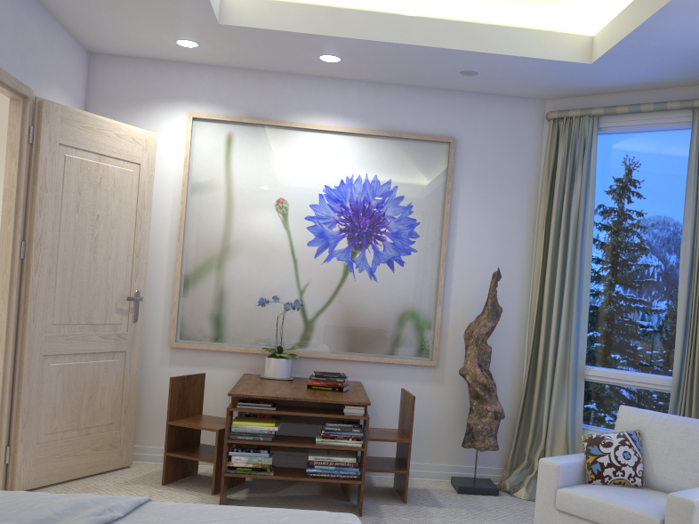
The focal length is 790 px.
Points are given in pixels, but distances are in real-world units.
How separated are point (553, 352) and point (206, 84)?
273 cm

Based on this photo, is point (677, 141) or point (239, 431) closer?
point (239, 431)

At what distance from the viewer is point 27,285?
407cm

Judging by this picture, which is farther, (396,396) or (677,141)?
(396,396)

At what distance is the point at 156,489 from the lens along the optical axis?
432 cm

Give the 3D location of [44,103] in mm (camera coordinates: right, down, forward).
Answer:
(-1539, -798, 4102)

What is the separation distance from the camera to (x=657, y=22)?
140 inches

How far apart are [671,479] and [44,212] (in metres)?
3.36

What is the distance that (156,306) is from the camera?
4.95m

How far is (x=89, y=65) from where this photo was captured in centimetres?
498

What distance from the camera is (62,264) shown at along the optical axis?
4.25 metres

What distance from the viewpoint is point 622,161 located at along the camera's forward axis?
4.80 meters

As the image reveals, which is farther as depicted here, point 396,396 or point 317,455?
point 396,396

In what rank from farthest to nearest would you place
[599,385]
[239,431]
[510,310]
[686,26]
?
[510,310]
[599,385]
[239,431]
[686,26]

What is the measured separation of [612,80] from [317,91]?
178 cm

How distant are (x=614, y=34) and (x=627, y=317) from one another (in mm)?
1692

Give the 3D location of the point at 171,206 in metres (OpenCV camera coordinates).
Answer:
(-1.11, -0.34, 4.98)

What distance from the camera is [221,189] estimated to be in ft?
16.3

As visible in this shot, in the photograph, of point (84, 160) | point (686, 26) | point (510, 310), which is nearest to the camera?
point (686, 26)

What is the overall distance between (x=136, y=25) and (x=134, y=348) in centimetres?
183

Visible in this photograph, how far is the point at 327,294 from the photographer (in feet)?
16.4

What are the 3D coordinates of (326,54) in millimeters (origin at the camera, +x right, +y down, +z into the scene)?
(-126, -1175, 4552)

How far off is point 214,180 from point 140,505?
2956mm
